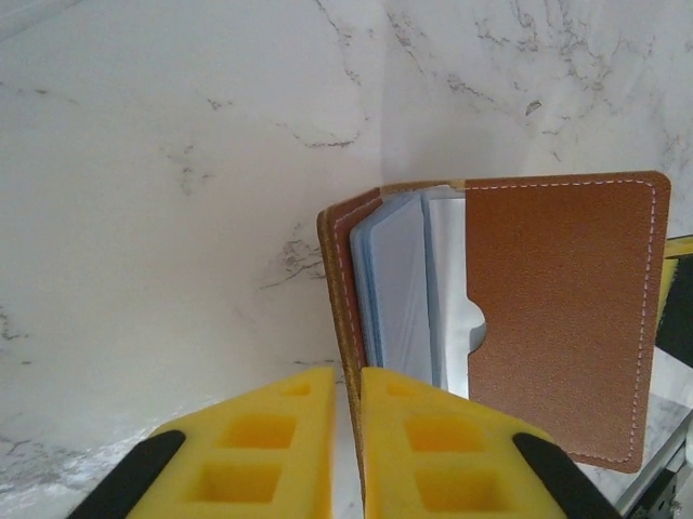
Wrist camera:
Q1. Relative to where the hand is now, is the brown leather wallet left or right?
A: left B: right
A1. B: right

Q2. In the wrist camera's image, what's the vertical gap between the brown leather wallet and the gripper's pointing direction?
A2. Up 1.2 cm.

Q3. What forward advance puts the fingertips level with the brown leather wallet?
A: 8.0 cm B: 4.6 cm
A3. B: 4.6 cm

